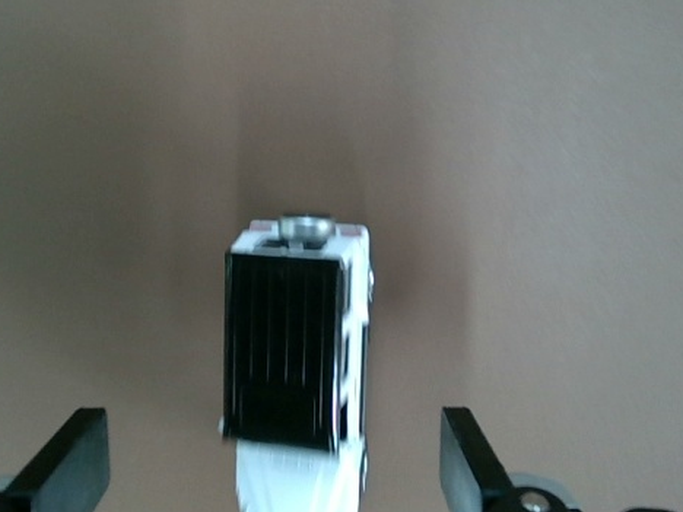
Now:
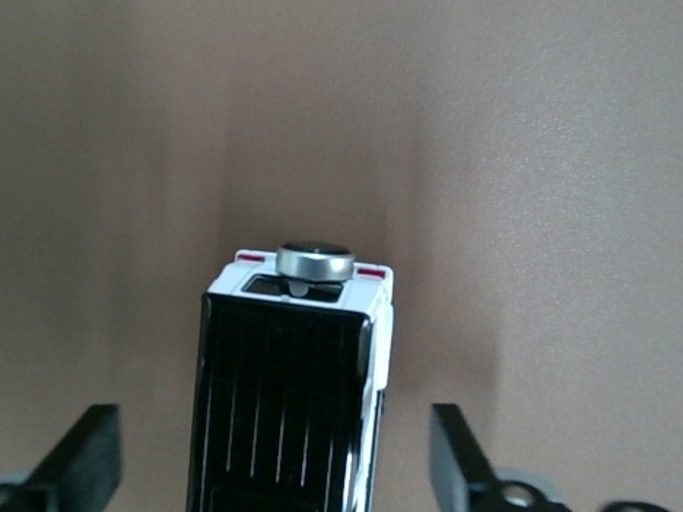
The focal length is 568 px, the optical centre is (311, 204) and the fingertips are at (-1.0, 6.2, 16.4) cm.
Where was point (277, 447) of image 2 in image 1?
[284, 359]
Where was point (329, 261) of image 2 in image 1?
[317, 225]
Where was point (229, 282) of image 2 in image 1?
[245, 244]
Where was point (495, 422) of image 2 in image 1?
[470, 338]
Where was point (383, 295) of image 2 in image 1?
[358, 247]
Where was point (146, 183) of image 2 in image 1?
[178, 174]
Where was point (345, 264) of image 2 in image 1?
[328, 226]
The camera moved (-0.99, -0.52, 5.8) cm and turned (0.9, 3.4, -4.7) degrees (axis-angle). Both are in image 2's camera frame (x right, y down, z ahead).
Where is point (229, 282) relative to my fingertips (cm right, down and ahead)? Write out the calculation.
Same point in image 1: (245, 244)
Lens distortion: small
Corrected for the turn = (245, 244) rotated by (-0.9, -3.4, 4.7) degrees = (207, 246)
Shift in y = 246 − 282 = -36 px
Pixels from centre = 246 − 204 = 42 px
Depth = (focal length × move down − pixels from centre × move ahead) / shift = (568 × (-0.52) − 42 × 5.8) / (-36) = (-295.36 − 243.6) / (-36) = -538.96 / (-36) = 15.0 cm
Right of the camera = (x − centre x) × depth / focal length = (229 − 311) × 15.0 / 568 = -2.2 cm
Down from the camera = (y − centre y) × depth / focal length = (282 − 204) × 15.0 / 568 = 2.1 cm
From the fingertips = (right, down, depth) − fingertips = (-2.2, 2.1, 15.0) − (-1.0, 6.2, 16.4) = (-1.2, -4.1, -1.4) cm
Between the fingers? no
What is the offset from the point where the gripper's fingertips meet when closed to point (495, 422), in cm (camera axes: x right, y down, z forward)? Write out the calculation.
Same point in image 1: (470, 338)
Lens distortion: small
Corrected for the turn = (470, 338) rotated by (-0.9, -3.4, 4.7) degrees = (423, 357)
Shift in x = 423 − 495 = -72 px
Pixels from centre = 423 − 311 = 112 px
Depth = (focal length × move right − pixels from centre × move ahead) / shift = (568 × (-0.99) − 112 × 5.8) / (-72) = (-562.32 − 649.6) / (-72) = -1211.92 / (-72) = 16.8 cm
Right of the camera = (x − centre x) × depth / focal length = (495 − 311) × 16.8 / 568 = 5.4 cm
Down from the camera = (y − centre y) × depth / focal length = (422 − 204) × 16.8 / 568 = 6.4 cm
From the fingertips = (right, down, depth) − fingertips = (5.4, 6.4, 16.8) − (-1.0, 6.2, 16.4) = (6.4, 0.2, 0.4) cm
Between the fingers? no
